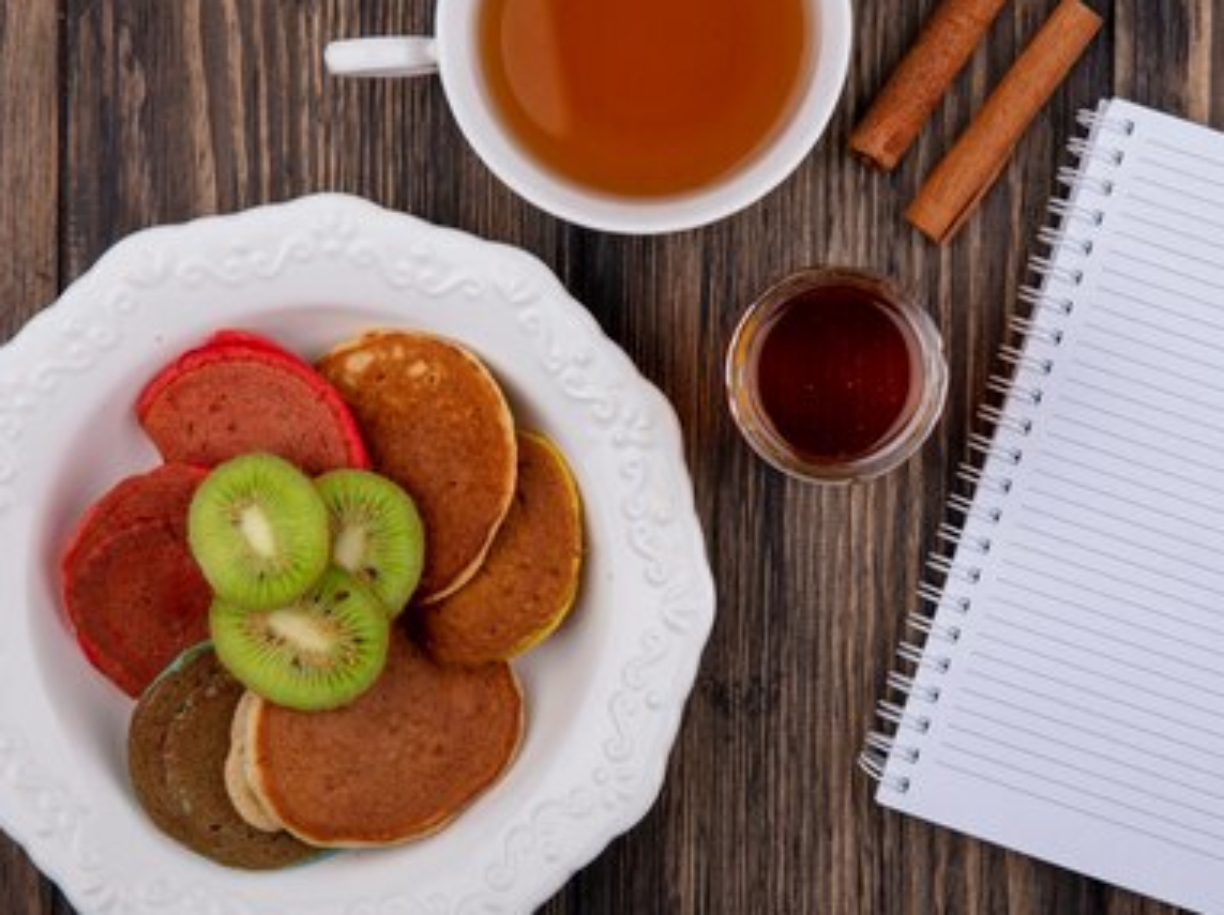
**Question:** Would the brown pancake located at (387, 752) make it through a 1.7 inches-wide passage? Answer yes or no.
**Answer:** no

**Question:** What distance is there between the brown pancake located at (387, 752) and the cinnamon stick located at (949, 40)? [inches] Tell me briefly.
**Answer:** That's roughly 9.9 inches.

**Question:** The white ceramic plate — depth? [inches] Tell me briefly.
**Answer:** 24.4 inches.

